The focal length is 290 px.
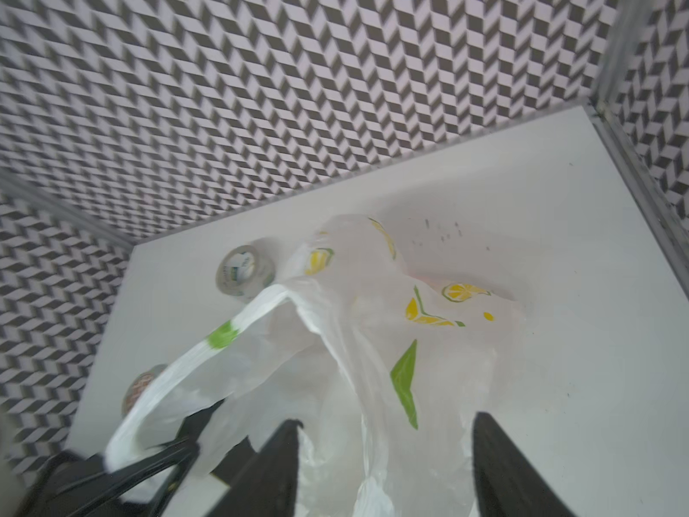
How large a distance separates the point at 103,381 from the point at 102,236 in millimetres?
348

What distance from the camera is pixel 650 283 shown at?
0.345 metres

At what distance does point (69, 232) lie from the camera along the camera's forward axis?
744 mm

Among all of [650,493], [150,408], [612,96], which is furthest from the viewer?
[612,96]

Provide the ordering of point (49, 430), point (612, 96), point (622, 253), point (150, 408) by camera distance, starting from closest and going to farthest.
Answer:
point (150, 408), point (622, 253), point (612, 96), point (49, 430)

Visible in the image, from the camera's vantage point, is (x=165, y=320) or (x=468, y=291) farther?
(x=165, y=320)

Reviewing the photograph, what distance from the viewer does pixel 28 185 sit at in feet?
2.233

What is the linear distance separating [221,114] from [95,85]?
0.183m

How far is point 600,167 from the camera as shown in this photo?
43.3 cm

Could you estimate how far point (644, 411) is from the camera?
29.7cm

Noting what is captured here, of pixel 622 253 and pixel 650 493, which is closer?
pixel 650 493

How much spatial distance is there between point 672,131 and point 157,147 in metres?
0.834

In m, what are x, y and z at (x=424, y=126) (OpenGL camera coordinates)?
(0.158, 0.240, -0.555)

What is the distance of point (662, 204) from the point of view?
38.3 cm

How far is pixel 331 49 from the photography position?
455 mm

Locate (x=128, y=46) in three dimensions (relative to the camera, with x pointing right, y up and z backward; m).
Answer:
(-0.316, 0.291, -0.459)

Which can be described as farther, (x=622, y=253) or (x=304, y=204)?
(x=304, y=204)

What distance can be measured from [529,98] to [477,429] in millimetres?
613

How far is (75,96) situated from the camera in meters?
0.517

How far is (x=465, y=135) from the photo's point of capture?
0.562 m

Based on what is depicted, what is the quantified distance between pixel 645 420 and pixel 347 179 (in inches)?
22.33

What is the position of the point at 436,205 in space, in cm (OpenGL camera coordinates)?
(17.0, 9.0, -51.8)

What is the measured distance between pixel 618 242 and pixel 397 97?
401 mm
